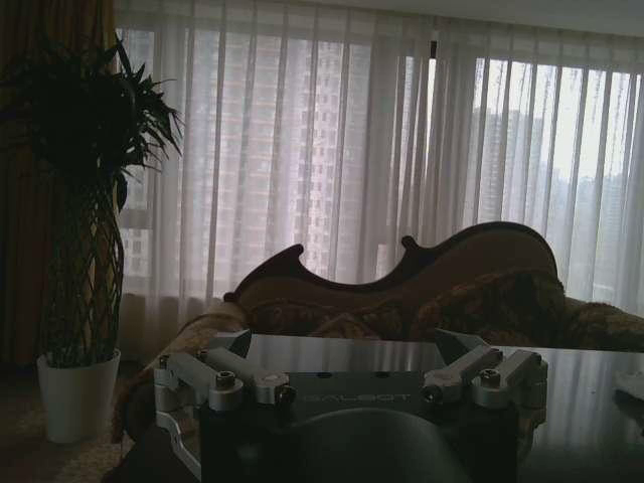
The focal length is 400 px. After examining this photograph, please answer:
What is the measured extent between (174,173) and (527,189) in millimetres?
2306

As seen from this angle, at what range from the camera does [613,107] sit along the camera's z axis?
8.694ft

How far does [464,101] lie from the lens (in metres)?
2.588

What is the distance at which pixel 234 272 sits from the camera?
250.5 centimetres

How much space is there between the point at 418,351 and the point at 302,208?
6.249 feet

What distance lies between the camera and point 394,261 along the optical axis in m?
2.569

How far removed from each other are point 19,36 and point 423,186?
97.32 inches

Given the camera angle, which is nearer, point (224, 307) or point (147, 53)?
point (224, 307)

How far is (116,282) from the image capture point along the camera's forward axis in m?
1.872

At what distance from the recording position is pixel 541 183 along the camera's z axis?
264.8cm

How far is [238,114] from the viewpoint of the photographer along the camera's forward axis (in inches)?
96.53

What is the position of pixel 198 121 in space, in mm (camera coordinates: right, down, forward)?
(-767, -776, 2440)

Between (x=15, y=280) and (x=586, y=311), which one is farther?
(x=15, y=280)

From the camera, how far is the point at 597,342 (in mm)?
1529

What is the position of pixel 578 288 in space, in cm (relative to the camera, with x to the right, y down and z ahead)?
(174.3, 28.3, 268.9)

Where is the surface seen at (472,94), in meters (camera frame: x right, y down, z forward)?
(0.980, -1.003, 2.588)

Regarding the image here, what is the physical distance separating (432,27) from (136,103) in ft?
6.226

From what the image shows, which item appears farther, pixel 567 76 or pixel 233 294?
pixel 567 76

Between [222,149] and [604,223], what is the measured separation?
2.592 m

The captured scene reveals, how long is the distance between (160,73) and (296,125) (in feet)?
2.887

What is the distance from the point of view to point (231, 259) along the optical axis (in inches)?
98.39
